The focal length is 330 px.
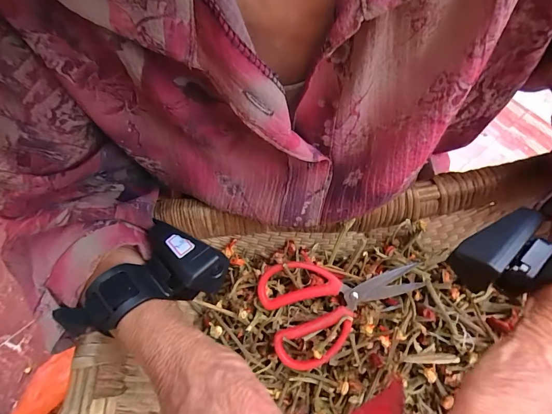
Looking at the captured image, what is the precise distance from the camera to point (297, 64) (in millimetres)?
191

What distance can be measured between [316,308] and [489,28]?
0.244 metres

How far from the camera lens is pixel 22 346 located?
2.645ft

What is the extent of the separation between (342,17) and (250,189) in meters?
0.152

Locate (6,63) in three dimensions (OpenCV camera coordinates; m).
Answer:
(-0.145, -0.077, 0.178)

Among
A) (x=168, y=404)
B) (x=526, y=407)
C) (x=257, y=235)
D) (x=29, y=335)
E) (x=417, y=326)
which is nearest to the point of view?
(x=526, y=407)

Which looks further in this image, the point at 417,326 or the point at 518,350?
the point at 417,326

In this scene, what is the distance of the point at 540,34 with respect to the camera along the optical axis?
17.6cm

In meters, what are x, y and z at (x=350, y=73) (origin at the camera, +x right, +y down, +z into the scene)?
(0.041, -0.074, 0.183)

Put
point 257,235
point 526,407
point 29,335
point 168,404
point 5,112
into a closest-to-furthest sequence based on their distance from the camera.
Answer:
point 526,407 → point 168,404 → point 5,112 → point 257,235 → point 29,335

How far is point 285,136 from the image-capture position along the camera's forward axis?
19.0cm

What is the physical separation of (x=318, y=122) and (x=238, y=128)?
0.193 ft

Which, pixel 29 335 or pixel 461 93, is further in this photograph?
pixel 29 335

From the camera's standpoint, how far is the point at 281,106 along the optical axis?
181 mm

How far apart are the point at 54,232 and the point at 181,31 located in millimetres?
170

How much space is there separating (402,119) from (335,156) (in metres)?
0.052

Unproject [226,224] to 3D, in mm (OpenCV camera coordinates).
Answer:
(-46, 17, 308)

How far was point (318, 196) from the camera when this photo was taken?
253 millimetres

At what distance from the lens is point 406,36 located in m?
0.171

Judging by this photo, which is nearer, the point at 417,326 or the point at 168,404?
the point at 168,404

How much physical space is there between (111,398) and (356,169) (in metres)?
0.262

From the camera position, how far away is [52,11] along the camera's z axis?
162 mm

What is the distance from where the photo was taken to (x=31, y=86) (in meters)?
0.188
